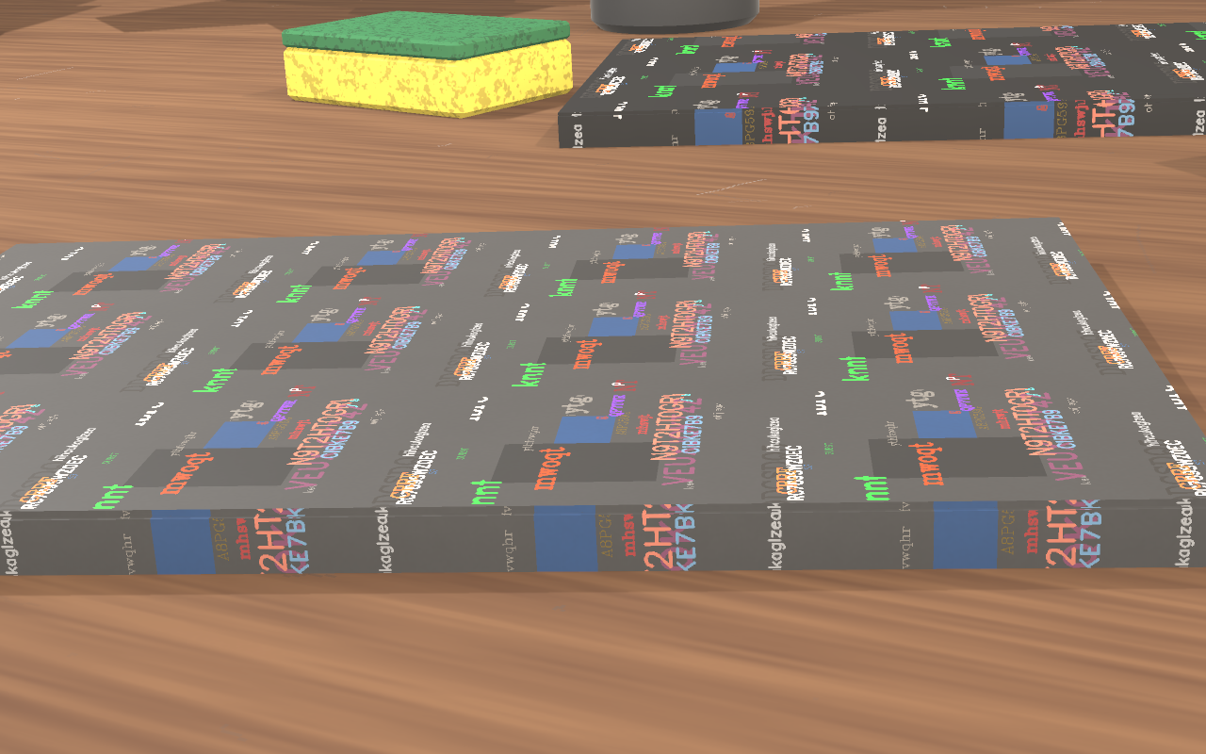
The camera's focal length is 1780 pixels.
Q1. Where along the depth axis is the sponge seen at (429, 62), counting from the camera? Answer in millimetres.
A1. 600

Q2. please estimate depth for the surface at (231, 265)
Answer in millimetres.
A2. 384

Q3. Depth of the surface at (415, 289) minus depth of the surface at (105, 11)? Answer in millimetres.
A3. -611

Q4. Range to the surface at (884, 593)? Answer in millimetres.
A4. 237

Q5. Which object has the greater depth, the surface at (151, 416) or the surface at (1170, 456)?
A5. surface at (151, 416)

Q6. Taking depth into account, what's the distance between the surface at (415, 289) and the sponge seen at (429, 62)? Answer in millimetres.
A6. 258

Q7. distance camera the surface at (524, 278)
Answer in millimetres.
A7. 362

